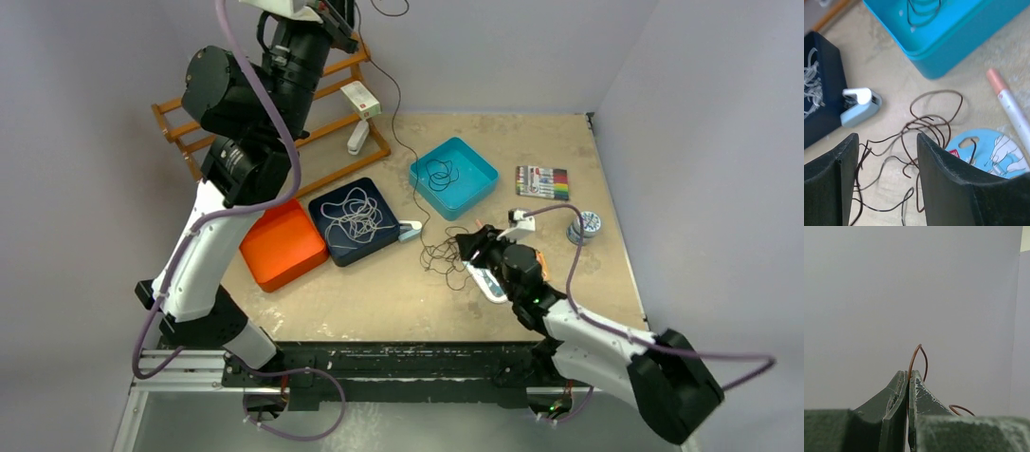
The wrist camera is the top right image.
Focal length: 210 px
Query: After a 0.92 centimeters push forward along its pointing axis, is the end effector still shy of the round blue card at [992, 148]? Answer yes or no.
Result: Yes
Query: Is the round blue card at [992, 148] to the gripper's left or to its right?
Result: Right
